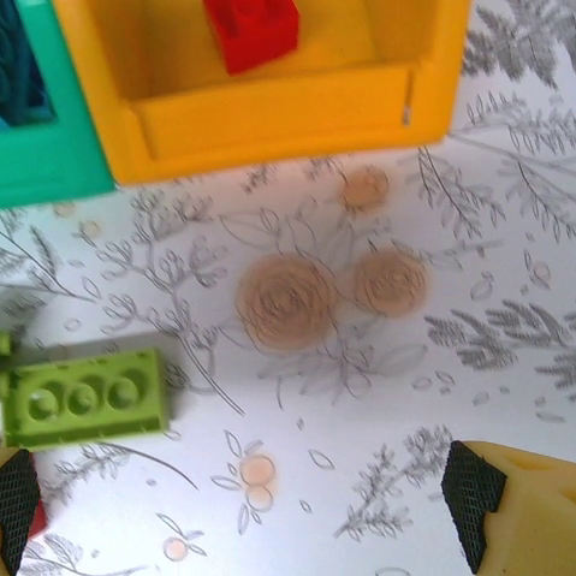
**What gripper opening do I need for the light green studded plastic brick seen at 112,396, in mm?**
31 mm

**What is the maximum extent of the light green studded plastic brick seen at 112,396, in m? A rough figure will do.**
0.06 m

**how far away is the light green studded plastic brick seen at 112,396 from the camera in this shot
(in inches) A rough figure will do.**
7 in

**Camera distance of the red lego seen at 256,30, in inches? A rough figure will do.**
7 in

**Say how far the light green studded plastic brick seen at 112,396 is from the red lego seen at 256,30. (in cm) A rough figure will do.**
15 cm

